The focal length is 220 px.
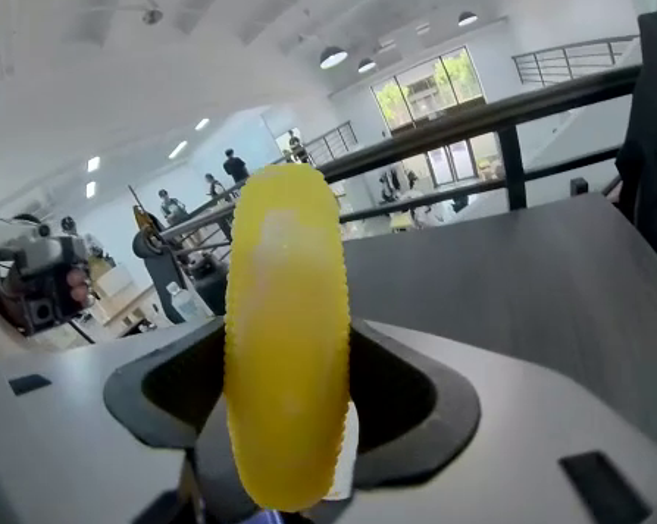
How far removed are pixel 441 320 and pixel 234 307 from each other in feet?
1.30

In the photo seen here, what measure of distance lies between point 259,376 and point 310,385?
19 mm

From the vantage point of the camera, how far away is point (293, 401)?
8.0 cm

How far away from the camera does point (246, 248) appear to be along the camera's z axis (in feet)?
0.27

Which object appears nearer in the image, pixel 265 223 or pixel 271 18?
pixel 265 223

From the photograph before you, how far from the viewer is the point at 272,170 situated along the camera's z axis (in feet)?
0.29

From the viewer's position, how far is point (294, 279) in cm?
8.3

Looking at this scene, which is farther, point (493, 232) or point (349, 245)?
point (349, 245)

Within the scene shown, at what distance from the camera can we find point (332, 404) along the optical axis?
0.09 m

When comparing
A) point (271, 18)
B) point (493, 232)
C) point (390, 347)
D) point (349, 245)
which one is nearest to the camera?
point (390, 347)

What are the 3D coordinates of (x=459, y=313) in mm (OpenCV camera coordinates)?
(234, 97, 388)

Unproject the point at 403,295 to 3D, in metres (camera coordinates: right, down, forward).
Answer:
(0.154, 0.072, 0.466)

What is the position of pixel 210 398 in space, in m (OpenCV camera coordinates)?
(-0.046, 0.060, 0.082)

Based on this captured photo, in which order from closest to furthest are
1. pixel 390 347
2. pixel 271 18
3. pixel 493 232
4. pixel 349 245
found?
pixel 390 347 → pixel 493 232 → pixel 349 245 → pixel 271 18

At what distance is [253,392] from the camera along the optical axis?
0.262ft

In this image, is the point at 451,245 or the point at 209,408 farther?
the point at 451,245

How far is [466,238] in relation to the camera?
51.2 cm

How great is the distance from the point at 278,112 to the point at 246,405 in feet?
15.65

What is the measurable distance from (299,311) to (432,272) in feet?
1.54

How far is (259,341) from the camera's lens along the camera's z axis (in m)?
0.08

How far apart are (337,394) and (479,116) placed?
0.73 metres

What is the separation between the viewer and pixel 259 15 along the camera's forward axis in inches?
68.49

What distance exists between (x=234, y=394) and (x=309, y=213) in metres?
0.08
